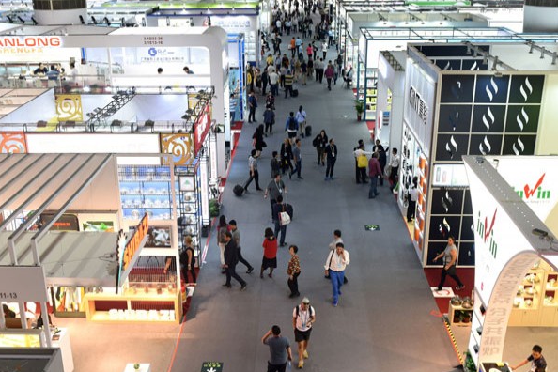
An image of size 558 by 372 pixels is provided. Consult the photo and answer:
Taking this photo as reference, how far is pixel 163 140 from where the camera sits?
10.5 meters

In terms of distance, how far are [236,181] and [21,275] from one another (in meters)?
9.89

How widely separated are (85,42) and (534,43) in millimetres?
9680

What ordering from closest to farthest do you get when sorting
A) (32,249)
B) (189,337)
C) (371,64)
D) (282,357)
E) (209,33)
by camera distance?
(32,249) → (282,357) → (189,337) → (209,33) → (371,64)

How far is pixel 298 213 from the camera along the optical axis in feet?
47.5

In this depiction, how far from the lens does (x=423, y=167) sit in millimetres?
12174

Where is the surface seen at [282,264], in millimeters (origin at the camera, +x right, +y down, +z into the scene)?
(60, 1427, 12141)

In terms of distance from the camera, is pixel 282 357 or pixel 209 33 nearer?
pixel 282 357

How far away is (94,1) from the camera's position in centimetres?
2916

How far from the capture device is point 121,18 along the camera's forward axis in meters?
22.2

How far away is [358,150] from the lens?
16.3 meters

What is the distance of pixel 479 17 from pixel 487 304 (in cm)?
1739

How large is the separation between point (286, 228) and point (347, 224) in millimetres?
1377

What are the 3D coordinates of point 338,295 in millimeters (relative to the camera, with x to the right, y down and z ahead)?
(957, 1756, 10677)

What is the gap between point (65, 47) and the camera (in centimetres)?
1489

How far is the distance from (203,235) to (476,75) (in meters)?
5.95

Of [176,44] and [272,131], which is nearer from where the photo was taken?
[176,44]

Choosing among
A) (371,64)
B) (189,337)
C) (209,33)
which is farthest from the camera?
(371,64)

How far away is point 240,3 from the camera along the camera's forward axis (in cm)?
2742

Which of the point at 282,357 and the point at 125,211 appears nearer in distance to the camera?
the point at 282,357

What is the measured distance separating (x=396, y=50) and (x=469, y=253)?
25.6 ft

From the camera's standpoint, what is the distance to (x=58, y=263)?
7.76 m

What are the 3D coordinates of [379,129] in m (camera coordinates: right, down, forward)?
(2.74, -1.55, 18.40)
